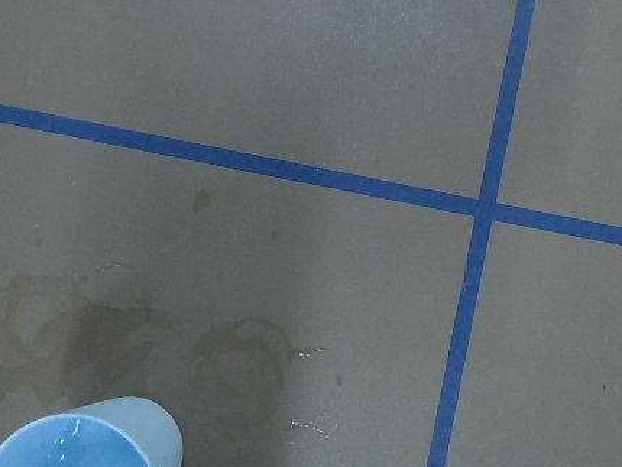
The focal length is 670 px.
Q: How far back from the lens is the point at (255, 297) in inches? Reply in plain English.
A: Its depth is about 14.6 in.
Q: Tell me the distance between the point at (371, 123) and the point at (439, 86). (Unit: inches) Reply in plain English.
A: Around 1.7 in, point to point.
Q: Please compute the straight-line distance between the point at (537, 135) and the point at (576, 23). (Unit: inches) Reply in plain English.
A: roughly 2.6 in
Q: Depth to the point at (294, 217), please. (Unit: inches) Reply in plain English.
A: Maybe 14.5 in.
Q: Tell me the distance from the viewpoint to the point at (576, 23). (Unit: inches) Reply in plain English.
A: It's roughly 14.3 in from the lens.
Q: Measure the straight-line distance from the point at (446, 305) to the point at (294, 217). (Unit: inches) Reply in plain English.
A: My estimate is 3.8 in.
Q: Compute the depth of the point at (537, 135) in camera coordinates. (Unit: inches) Reply in plain English.
A: It's 14.3 in away.
